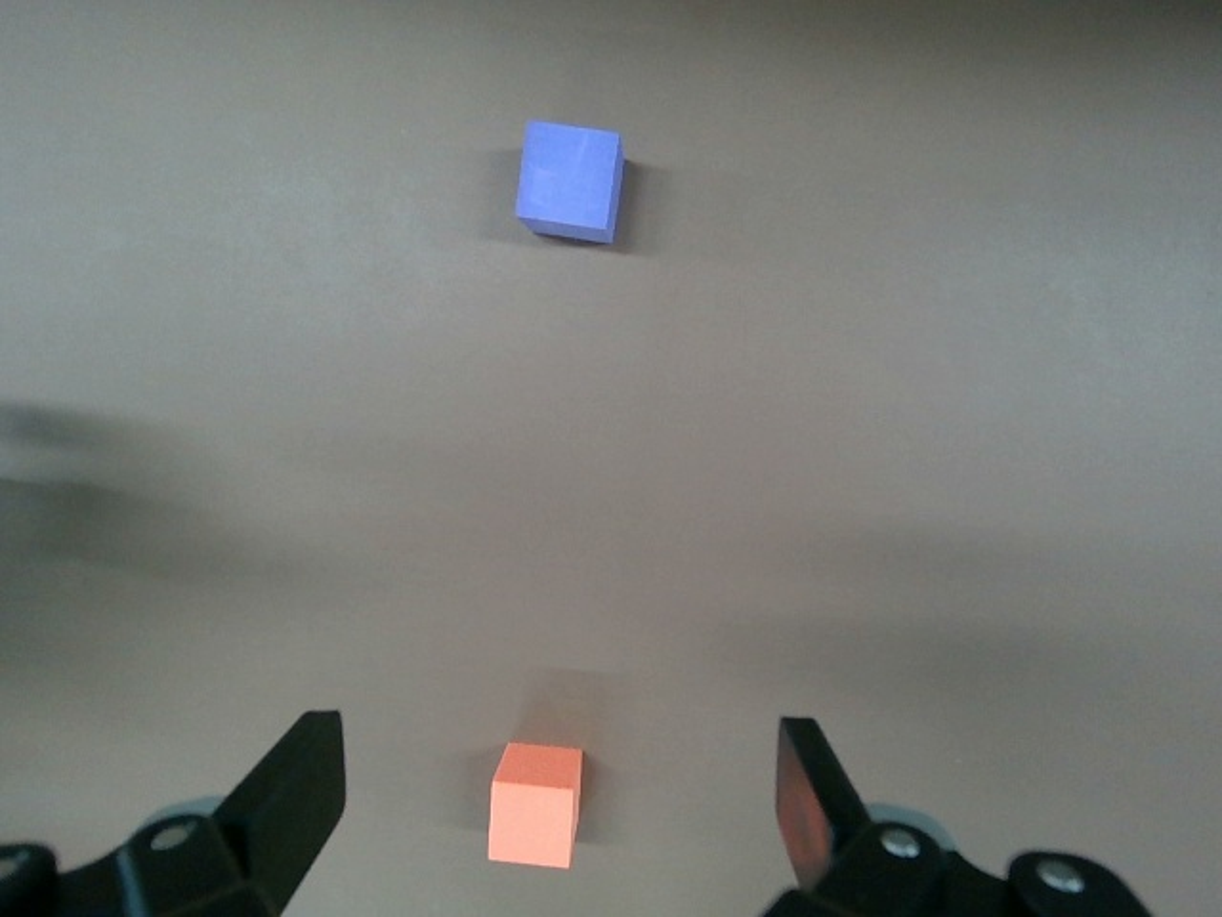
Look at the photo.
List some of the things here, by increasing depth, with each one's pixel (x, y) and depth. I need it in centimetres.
- blue cube: [569, 180], 47.0 cm
- orange cube: [535, 789], 53.1 cm

